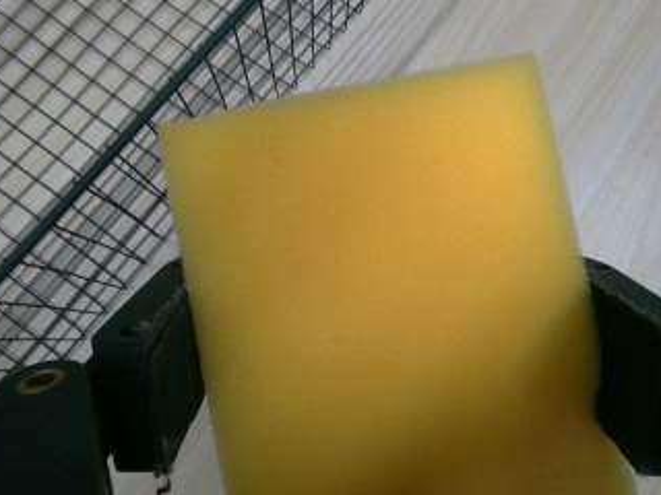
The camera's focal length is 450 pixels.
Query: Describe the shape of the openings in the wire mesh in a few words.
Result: small, roughly square
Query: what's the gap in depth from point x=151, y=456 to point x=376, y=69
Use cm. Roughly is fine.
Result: 15 cm
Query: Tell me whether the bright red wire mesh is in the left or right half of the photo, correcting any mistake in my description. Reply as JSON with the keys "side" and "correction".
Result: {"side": "left", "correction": "The wire mesh is dark, not bright red."}
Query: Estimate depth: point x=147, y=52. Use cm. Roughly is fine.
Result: 22 cm
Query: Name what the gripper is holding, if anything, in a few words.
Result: a yellow sponge
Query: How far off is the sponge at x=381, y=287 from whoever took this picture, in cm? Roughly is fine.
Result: 7 cm
